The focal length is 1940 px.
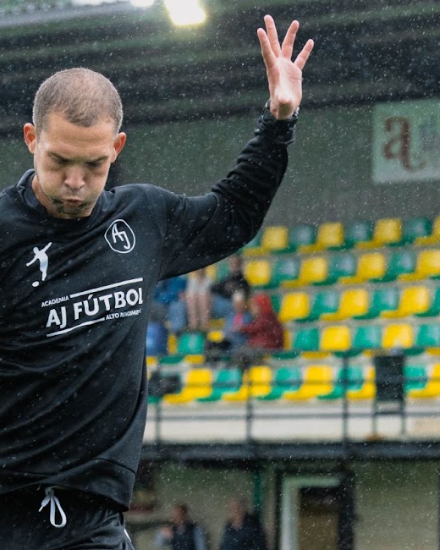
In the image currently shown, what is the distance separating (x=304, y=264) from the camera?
83.9 feet

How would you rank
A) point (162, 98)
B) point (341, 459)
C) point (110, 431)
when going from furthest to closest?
point (162, 98), point (341, 459), point (110, 431)

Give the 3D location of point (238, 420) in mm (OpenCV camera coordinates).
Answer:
(214, 1715, 22740)

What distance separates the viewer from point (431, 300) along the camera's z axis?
77.9 feet

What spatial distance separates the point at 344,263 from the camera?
25362 mm

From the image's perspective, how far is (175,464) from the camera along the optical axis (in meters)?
25.1

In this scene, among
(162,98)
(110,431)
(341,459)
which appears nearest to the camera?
(110,431)

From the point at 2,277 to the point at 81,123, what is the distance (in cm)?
45

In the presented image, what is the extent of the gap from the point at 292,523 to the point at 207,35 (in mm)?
6233

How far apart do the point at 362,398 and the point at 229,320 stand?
113 inches

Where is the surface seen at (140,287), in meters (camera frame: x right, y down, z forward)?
(-0.20, 0.03, 4.88)

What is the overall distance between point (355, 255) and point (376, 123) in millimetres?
2403

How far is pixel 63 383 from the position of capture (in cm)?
472

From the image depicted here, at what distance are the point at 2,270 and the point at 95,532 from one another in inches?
26.8

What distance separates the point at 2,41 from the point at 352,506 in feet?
24.2

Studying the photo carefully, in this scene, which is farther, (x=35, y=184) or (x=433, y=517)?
(x=433, y=517)

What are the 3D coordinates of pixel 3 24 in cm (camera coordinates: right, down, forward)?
(-263, -304, 2371)

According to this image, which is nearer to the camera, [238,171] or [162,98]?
[238,171]

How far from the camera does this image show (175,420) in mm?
23076

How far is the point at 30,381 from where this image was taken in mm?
4715

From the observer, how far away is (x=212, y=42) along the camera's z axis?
24.5 m

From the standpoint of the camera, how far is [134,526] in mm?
25687

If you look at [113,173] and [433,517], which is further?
[113,173]
